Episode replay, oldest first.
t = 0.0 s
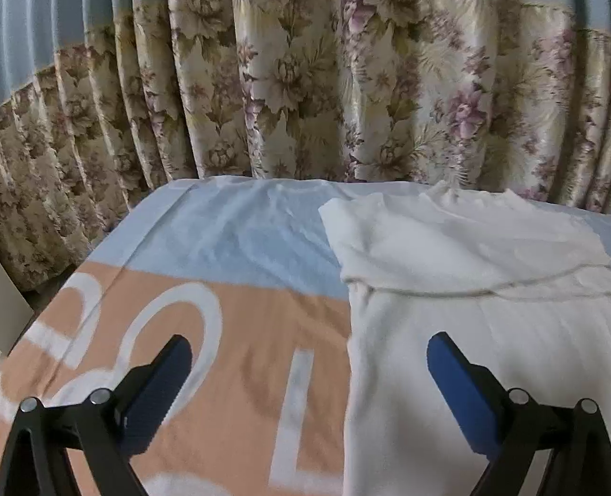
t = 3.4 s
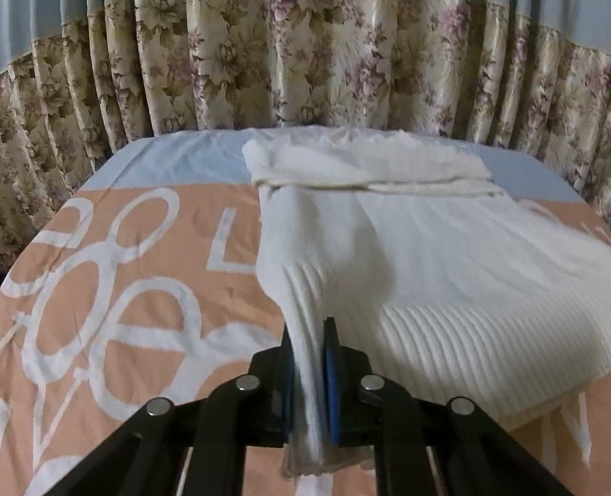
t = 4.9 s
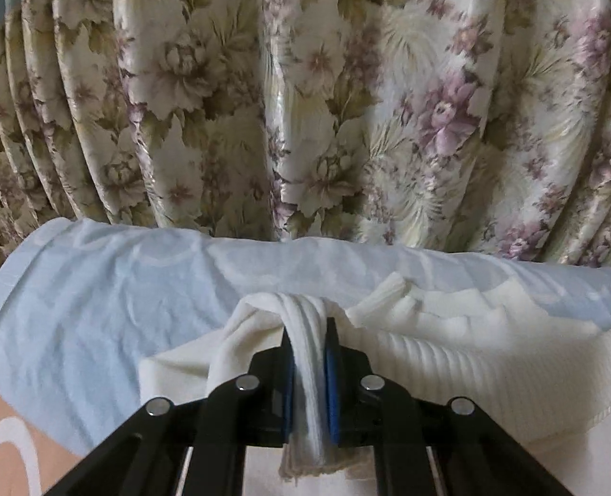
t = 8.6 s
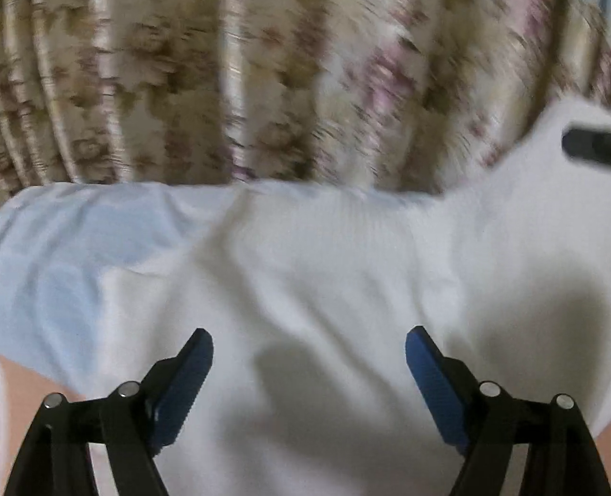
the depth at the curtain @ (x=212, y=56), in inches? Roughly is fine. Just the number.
16

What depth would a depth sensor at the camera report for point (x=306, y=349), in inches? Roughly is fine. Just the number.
7

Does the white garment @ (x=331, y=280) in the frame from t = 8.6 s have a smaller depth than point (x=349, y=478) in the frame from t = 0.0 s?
no

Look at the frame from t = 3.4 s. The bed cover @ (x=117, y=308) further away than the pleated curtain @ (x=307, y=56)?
no

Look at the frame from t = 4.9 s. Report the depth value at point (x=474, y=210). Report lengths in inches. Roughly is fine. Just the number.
19

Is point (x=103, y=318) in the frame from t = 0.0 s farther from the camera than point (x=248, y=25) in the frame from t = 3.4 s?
no

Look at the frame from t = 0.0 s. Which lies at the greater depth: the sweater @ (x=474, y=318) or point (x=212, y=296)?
point (x=212, y=296)

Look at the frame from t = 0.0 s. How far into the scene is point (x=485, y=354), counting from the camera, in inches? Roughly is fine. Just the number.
8

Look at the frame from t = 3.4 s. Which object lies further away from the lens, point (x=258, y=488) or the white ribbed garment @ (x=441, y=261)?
white ribbed garment @ (x=441, y=261)

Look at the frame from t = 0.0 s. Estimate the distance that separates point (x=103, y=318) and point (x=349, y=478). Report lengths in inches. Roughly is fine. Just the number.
11

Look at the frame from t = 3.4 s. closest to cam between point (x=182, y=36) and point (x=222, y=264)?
point (x=222, y=264)

